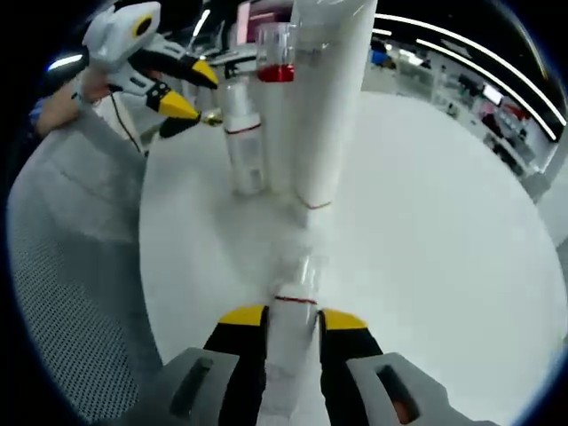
How much distance separates the camera from the spot at (384, 75), in metres? Use a full sentence. -> The spot at (384, 75) appears at a camera distance of 1.73 m.
For the spot at (169, 266) and the spot at (306, 338), whose distance to the camera is larger? Use a full sentence. -> Depth comparison of the spot at (169, 266) and the spot at (306, 338): the farther is the spot at (169, 266).
Please estimate how far the spot at (384, 306) lies from the spot at (145, 287). I need it in metres. Use a full sentence. -> Measured point to point, the spot at (384, 306) and the spot at (145, 287) are 0.22 m apart.
